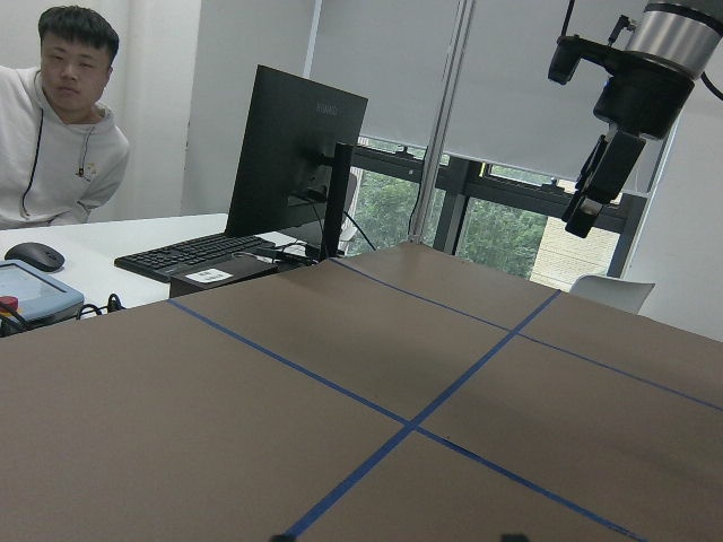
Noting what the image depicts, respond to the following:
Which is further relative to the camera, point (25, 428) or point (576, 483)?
point (576, 483)

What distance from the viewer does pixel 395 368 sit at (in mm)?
681

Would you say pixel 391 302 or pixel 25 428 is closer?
pixel 25 428

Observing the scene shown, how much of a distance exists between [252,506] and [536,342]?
0.597m

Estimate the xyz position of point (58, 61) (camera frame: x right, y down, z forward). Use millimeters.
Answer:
(-798, -558, 1373)

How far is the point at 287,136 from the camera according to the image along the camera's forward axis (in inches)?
40.53

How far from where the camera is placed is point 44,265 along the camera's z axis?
100.7 cm

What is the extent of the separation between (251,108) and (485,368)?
59.1 centimetres

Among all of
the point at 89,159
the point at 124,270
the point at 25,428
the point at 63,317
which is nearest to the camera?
the point at 25,428

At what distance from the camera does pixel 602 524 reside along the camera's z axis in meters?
0.473

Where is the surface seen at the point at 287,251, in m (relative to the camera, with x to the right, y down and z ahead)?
(-0.200, -0.059, 1.412)

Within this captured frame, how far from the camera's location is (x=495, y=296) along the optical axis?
1.070 meters

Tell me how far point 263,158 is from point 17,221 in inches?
36.69

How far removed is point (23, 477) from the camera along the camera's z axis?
0.390 meters

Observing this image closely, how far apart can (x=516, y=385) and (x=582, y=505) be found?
226 mm

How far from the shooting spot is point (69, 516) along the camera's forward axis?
36.4 centimetres

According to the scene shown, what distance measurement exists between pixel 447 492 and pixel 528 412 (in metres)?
0.213

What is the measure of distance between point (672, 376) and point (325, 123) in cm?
81.7

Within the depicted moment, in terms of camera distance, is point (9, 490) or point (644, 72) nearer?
point (9, 490)

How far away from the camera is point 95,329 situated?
0.622 meters

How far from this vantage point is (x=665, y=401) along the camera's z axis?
0.746 m

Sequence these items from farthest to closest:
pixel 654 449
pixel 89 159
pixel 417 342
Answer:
1. pixel 89 159
2. pixel 417 342
3. pixel 654 449

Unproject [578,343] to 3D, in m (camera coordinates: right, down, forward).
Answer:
(0.373, 0.121, 0.899)
